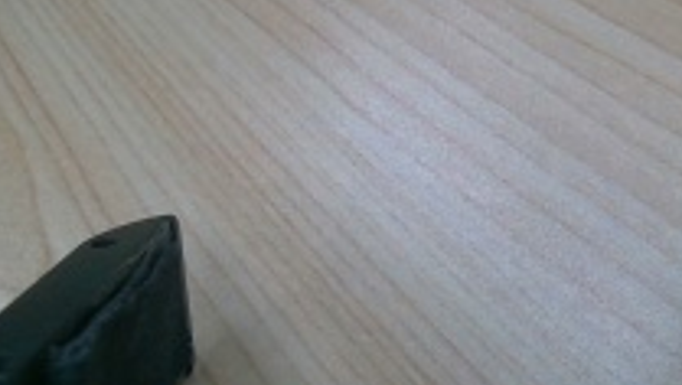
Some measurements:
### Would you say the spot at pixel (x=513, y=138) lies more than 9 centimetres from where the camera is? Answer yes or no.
Yes

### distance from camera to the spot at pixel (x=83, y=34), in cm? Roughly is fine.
14 centimetres

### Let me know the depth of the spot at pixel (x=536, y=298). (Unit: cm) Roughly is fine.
10 centimetres

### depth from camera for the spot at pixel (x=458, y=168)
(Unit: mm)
115 millimetres

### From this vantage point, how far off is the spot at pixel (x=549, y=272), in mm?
105 millimetres

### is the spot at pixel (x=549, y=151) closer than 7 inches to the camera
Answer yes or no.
Yes

